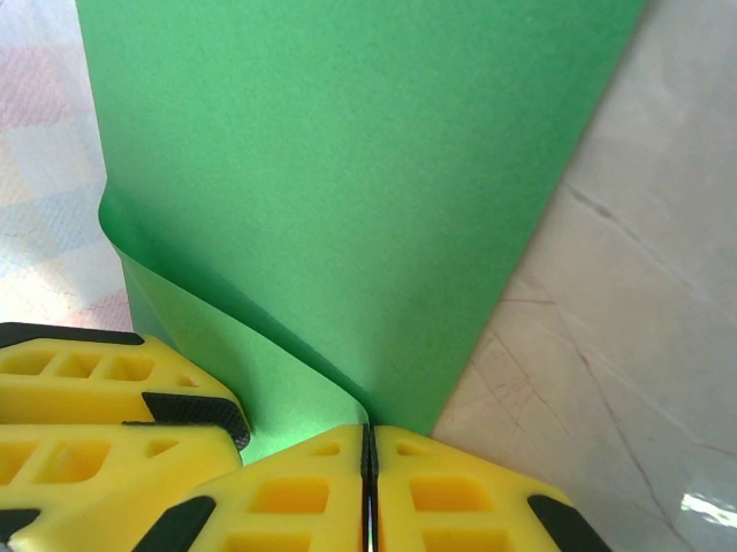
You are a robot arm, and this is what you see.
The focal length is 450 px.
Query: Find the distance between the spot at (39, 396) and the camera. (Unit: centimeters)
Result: Looks like 10.2 centimeters.
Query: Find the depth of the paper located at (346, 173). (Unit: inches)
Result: The camera is 2.7 inches from the paper located at (346, 173).
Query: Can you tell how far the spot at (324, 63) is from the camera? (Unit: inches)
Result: I'd estimate 2.4 inches.
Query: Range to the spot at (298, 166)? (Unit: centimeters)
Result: The camera is 7.3 centimeters from the spot at (298, 166).
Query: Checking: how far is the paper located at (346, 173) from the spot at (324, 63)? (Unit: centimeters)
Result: approx 1.5 centimeters
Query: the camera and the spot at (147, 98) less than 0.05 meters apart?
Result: No
